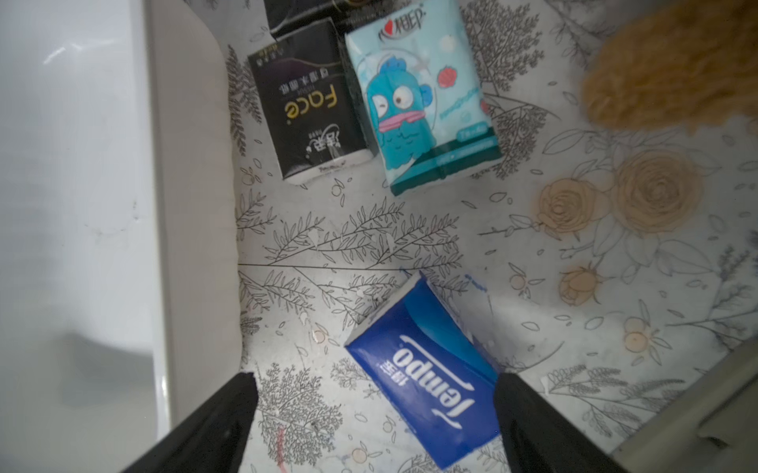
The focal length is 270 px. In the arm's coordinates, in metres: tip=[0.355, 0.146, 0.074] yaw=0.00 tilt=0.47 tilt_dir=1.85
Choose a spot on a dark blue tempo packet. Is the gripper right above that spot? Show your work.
Dark blue tempo packet: at (409, 345)
Spot straight below the gripper: (386, 347)
Offset right in the picture ≈ 0.011 m
Offset up in the picture ≈ 0.002 m
Picture right, in the arm's axes = (cos(yaw), sin(yaw)) = (cos(0.00), sin(0.00)) = (1.000, 0.000)
Picture up, in the arm's axes = (-sin(yaw), cos(yaw)) = (0.000, 1.000)
Move = offset right * picture right + offset up * picture up = 0.011 * (1.000, 0.000) + 0.002 * (0.000, 1.000) = (0.011, 0.002) m
New position = tip + move = (0.355, 0.146) + (0.011, 0.002) = (0.366, 0.148) m
Length of the move = sqrt(0.011^2 + 0.002^2) = 0.011 m
Lined up (within 0.02 m)? 0.011 < 0.02, so yes
